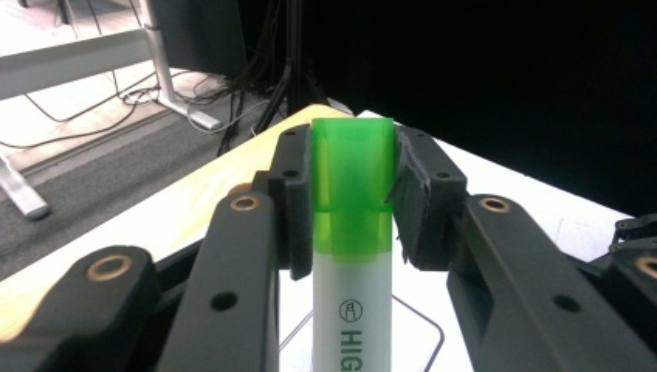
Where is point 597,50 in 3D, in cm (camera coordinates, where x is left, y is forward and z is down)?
(-66.0, 81.2, -33.0)

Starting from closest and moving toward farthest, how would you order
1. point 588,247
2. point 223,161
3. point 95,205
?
point 588,247, point 223,161, point 95,205

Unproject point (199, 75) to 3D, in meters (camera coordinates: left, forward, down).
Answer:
(0.776, 2.029, -0.669)

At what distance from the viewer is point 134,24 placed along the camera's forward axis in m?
2.288

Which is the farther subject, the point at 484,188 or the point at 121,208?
the point at 121,208

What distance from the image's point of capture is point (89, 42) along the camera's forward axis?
1.305m

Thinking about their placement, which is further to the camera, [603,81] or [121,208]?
[121,208]

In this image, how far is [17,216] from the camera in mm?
1104

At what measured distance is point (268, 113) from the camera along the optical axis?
4.913 ft

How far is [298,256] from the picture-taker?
8.7cm

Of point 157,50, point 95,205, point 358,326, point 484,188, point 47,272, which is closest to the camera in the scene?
point 358,326

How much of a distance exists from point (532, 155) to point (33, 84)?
1.732 metres

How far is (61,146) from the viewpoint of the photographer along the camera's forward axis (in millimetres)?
1408

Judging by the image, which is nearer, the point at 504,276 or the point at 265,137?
the point at 504,276

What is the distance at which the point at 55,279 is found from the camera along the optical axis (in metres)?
0.302

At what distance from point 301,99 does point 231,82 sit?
0.564 meters

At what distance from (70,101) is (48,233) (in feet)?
3.127

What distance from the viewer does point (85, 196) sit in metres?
1.201

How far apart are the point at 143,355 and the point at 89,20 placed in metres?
3.066

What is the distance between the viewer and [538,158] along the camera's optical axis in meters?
1.014

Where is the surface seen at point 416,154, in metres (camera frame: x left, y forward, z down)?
(-0.025, 0.095, -0.009)

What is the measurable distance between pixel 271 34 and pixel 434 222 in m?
1.560

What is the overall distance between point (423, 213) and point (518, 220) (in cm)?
2.1
